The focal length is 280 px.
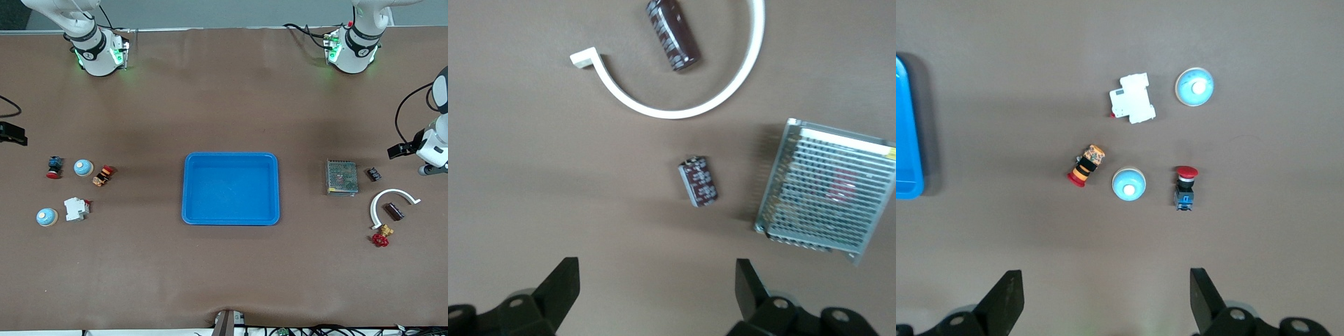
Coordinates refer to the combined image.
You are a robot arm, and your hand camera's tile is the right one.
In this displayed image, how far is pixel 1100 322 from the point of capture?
657mm

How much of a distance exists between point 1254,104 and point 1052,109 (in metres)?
0.361

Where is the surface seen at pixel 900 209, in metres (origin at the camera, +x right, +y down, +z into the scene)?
(-0.447, 0.085, 0.581)

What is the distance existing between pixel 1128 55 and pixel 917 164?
42.5 centimetres

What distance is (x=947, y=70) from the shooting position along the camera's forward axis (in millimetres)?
495

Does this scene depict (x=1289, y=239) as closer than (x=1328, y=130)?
No

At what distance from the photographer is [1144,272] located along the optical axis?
610 millimetres

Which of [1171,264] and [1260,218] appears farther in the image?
[1171,264]

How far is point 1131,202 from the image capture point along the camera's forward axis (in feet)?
1.846

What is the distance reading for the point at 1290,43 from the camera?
467mm

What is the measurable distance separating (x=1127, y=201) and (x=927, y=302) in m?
0.525

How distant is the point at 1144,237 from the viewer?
1.921 ft

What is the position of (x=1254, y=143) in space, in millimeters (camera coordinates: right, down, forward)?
(250, -45, 519)

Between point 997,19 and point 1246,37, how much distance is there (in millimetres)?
415

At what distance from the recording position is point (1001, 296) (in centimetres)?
12.3

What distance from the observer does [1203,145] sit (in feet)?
1.719

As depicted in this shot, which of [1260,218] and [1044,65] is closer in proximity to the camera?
[1044,65]
